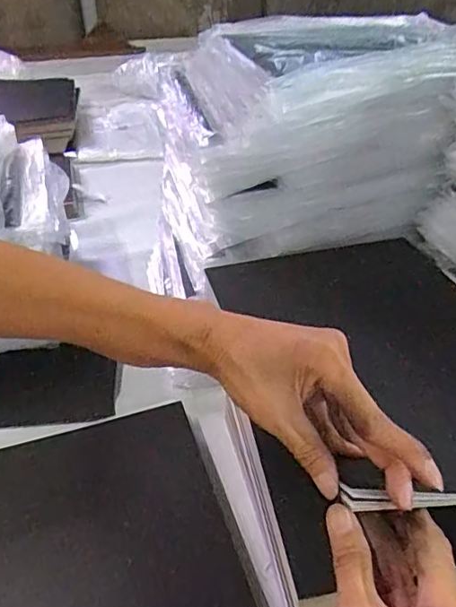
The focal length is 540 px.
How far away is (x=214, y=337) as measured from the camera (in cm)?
32.1

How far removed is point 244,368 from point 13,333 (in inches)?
5.48

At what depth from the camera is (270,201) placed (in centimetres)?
64.1

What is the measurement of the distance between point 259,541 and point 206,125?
47.6cm

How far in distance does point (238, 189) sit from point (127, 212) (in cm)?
61.3

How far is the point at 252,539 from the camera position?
61.0 cm

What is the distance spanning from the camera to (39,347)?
2.759 feet

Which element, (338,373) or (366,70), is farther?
(366,70)

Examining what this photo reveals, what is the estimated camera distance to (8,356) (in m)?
0.84

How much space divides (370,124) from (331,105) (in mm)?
61

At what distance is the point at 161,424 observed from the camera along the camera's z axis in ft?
2.24

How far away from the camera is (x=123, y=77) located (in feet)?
6.25

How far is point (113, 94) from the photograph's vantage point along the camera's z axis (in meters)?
1.97

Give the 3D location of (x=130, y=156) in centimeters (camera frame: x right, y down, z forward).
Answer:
(-26.0, -39.4, 145.1)

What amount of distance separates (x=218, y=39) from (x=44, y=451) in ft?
2.00

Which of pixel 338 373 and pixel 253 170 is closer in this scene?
pixel 338 373

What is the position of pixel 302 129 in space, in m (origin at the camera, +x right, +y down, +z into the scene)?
(0.082, -0.190, 0.588)

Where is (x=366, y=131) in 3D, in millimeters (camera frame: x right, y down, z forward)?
(160, -199, 620)

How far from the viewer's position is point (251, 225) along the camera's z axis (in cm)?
64.3

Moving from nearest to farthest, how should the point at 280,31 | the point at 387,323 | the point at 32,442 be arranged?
the point at 387,323 → the point at 32,442 → the point at 280,31

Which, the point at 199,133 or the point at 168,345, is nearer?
the point at 168,345

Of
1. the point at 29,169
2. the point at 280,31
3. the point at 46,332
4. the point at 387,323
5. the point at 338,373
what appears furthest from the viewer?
the point at 29,169

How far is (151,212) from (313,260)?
0.66 m
